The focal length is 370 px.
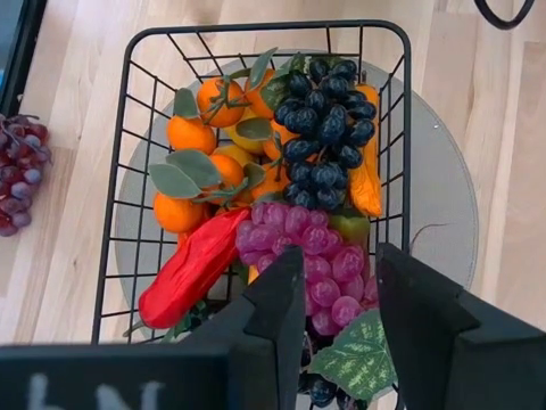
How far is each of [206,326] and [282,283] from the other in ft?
0.069

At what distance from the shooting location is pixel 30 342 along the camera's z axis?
0.431 metres

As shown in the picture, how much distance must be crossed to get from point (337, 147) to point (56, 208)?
0.349m

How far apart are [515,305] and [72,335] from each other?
1.516 ft

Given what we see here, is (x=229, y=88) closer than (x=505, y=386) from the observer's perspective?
No

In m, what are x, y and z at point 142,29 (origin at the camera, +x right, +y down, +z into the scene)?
(-0.154, -0.211, 0.449)

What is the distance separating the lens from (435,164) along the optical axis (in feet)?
1.169

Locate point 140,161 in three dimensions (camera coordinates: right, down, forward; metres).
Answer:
(-0.149, -0.050, 0.429)

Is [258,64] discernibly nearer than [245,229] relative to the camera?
No

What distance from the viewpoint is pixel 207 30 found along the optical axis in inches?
11.33

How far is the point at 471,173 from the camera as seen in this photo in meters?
0.350

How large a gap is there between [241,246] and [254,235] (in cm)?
1.6

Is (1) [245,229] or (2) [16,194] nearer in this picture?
(1) [245,229]

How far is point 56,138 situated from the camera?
1.497ft

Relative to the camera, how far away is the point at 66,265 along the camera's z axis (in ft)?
1.418

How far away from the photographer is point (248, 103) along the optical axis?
319 mm

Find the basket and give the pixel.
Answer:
(143, 171)

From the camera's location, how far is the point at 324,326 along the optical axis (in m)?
0.229
